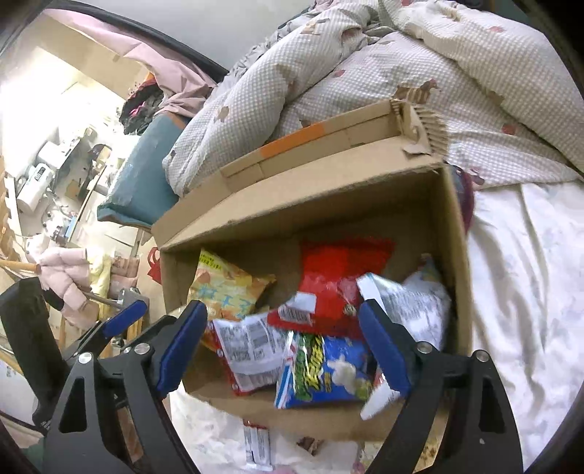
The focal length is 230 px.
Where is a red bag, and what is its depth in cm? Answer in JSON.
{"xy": [325, 303], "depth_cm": 16.9}
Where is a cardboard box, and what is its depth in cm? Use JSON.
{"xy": [369, 188], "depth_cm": 12.7}
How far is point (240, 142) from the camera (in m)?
0.36
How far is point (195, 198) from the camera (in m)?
0.30
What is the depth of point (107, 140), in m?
2.01
